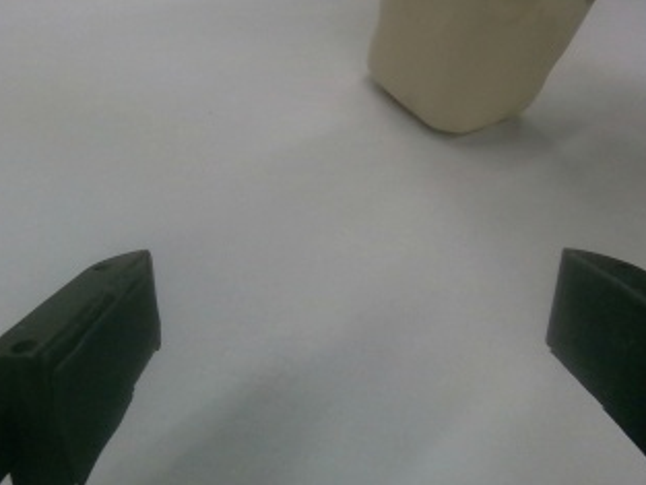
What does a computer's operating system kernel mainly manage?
Hardware resources for programs
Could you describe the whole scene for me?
Two dark gripper fingers reach in from the left and right sides over a plain, whitish surface. A beige object with rounded corners sits beyond them, cut off by the top edge of the picture. Soft shadows fall across the surface, and the space between the fingers is empty.
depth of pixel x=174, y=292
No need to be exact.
15 cm
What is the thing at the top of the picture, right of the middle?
A beige object with rounded corners
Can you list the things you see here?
There are two dark gripper fingers, a beige object that is partly cut off, and a pale, smooth surface.
